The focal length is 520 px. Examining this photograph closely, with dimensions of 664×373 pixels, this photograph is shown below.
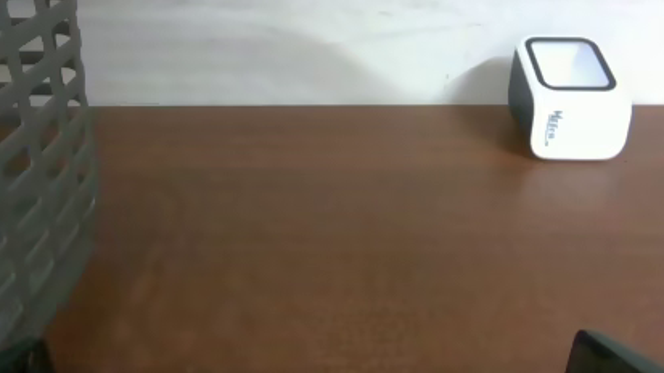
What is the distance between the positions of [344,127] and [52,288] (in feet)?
1.15

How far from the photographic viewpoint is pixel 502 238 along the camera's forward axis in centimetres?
41.0

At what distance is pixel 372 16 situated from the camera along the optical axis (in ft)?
1.91

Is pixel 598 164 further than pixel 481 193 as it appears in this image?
Yes

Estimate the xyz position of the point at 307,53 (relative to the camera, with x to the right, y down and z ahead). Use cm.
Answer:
(-2.8, -15.4, 60.2)

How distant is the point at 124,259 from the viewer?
38.6 cm

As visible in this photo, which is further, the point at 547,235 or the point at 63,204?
the point at 547,235

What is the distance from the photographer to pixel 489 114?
2.009ft

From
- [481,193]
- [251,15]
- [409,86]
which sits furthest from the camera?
[409,86]

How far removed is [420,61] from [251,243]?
323 mm

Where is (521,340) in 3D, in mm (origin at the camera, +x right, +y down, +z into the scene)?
(116, 94, 323)

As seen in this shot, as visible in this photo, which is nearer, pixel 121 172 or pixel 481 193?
pixel 481 193

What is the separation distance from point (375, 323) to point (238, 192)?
0.628 ft

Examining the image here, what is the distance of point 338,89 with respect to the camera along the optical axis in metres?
0.62

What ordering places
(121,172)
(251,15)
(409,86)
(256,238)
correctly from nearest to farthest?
1. (256,238)
2. (121,172)
3. (251,15)
4. (409,86)

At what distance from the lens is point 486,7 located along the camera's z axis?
1.892ft

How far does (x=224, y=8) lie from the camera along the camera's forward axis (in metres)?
0.57

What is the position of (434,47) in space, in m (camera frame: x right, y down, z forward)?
(0.117, -0.159, 0.599)

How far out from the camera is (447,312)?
1.124ft

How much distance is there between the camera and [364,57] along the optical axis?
1.981 ft

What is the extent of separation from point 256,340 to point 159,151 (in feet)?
0.92

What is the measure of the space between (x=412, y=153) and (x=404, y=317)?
22.7 centimetres

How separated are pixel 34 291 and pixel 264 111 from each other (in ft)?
1.21
